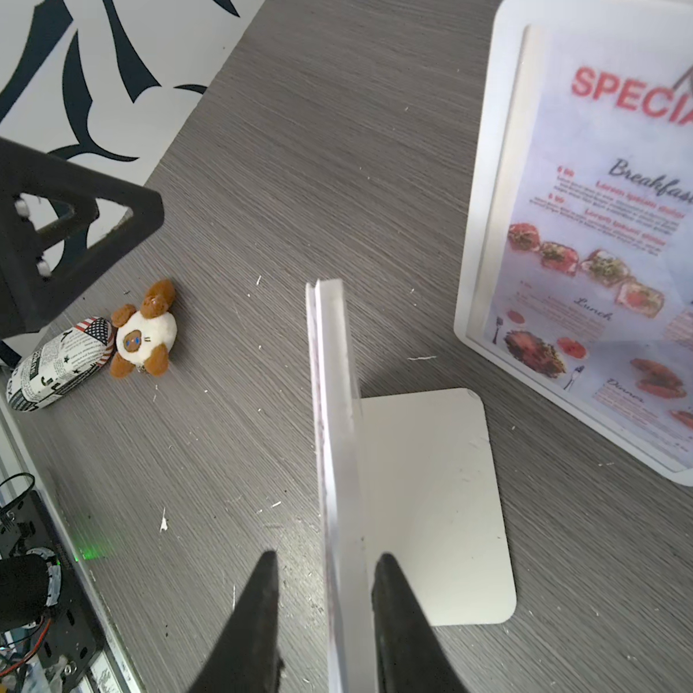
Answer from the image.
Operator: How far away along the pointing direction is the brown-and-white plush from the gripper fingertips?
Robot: ~30.5 cm
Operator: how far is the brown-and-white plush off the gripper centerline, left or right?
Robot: 20.3 cm to the left
